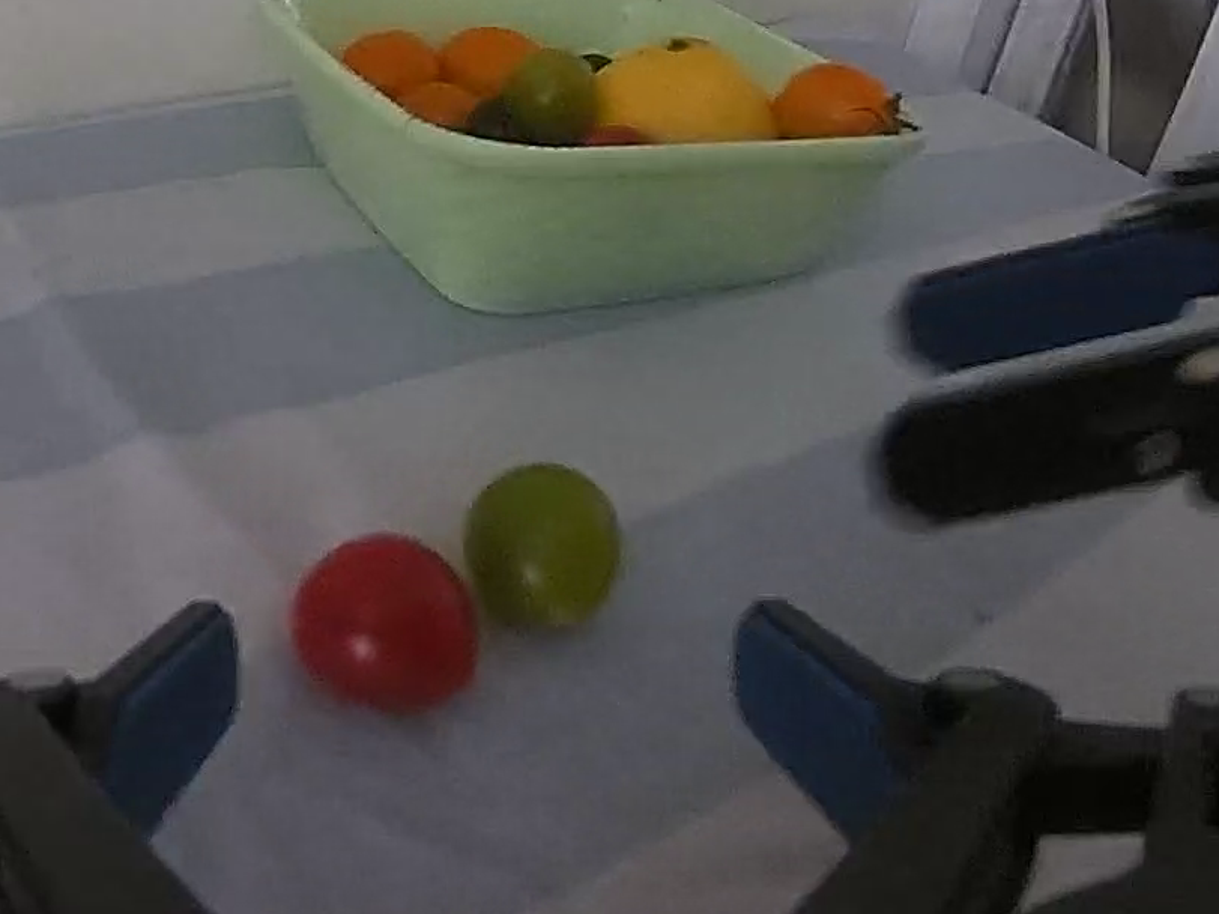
Toward which side of the frame must the red tomato located at (387, 624) be moved to get to the pale green bowl located at (627, 233)? Say left or right.
right
width of the green tomato located at (540, 549) less than 3 inches? Return a boolean.
true
Okay, so there's the pale green bowl located at (627, 233). Is the red tomato located at (387, 624) farther from the camera than that, or closer?
closer
From the red tomato located at (387, 624), is the pale green bowl located at (627, 233) down or up in the frame?
up
The green tomato located at (540, 549) is the goal: which vertical direction on screen gets the pale green bowl located at (627, 233) there?
down
